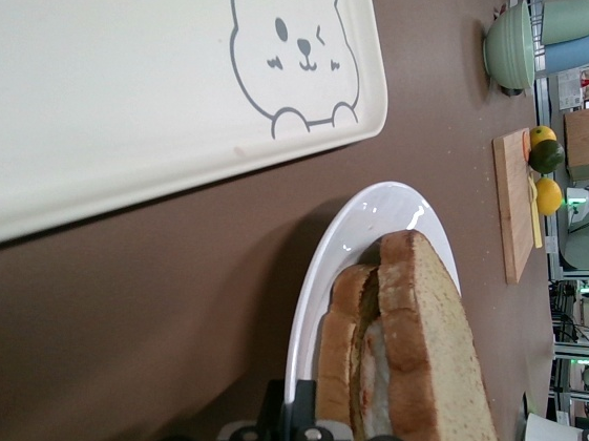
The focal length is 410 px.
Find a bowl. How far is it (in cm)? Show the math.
Position in the image: (507, 45)
Opposite edges: (483, 45), (532, 45)
Size in pixels = 532 - 483 = 49 px
True size ≈ 7.1 cm
Distance = focal length * true size / size in pixels = 410 * 7.1 / 49 = 59.4 cm
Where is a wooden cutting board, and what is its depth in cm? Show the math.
Position in the image: (512, 171)
Opposite edges: (510, 133), (519, 279)
Size in pixels = sqrt((519 - 510)^2 + (279 - 133)^2) = 146 px
True size ≈ 24.6 cm
Distance = focal length * true size / size in pixels = 410 * 24.6 / 146 = 69.1 cm
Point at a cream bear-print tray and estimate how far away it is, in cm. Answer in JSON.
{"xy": [120, 99], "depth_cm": 12.5}
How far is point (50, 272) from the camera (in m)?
0.108
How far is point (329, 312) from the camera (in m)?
0.198
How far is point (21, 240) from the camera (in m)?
0.103
